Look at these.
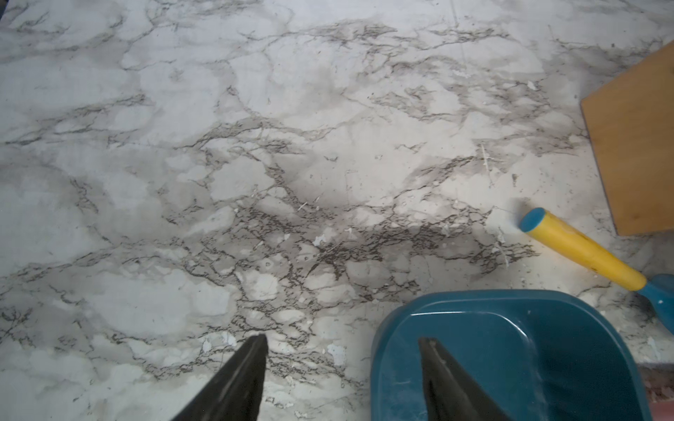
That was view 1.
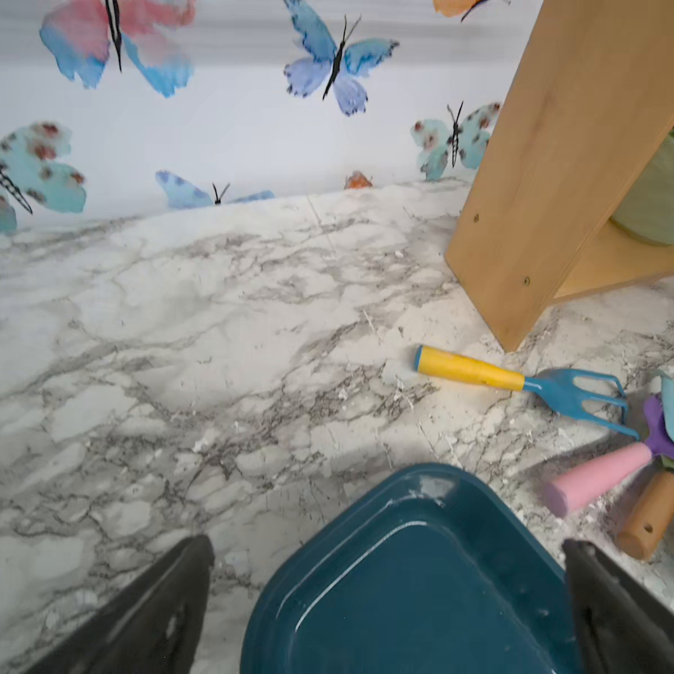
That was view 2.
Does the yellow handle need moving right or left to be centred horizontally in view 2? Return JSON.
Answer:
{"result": "left"}
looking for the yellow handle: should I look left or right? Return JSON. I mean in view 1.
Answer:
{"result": "right"}
